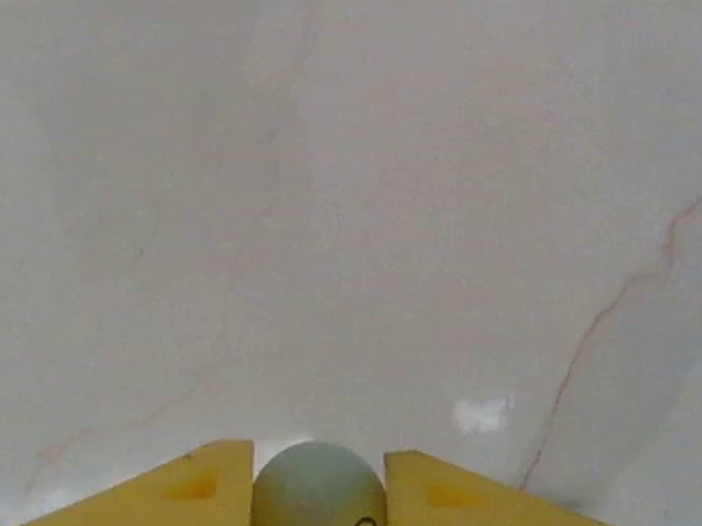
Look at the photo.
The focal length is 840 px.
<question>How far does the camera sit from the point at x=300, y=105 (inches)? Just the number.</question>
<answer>6.3</answer>
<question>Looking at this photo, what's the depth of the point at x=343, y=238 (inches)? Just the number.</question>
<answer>6.7</answer>
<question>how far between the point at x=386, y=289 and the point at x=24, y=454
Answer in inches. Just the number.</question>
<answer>3.2</answer>
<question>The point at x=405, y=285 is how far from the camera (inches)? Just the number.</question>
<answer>6.9</answer>
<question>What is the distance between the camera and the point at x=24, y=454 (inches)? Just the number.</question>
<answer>6.7</answer>
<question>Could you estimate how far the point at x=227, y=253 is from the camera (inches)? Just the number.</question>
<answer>6.5</answer>
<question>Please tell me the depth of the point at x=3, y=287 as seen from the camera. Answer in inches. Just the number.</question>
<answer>6.3</answer>
